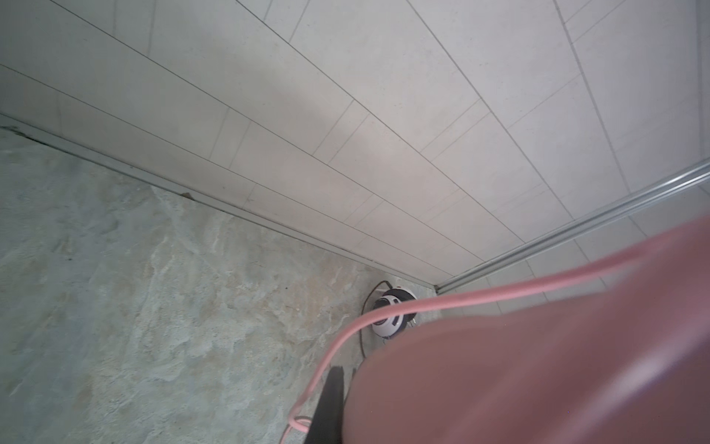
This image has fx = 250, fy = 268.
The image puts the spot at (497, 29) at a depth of 13.7 in.
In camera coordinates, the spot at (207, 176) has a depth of 20.2 in.
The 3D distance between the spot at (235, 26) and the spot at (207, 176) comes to 10.7 in.
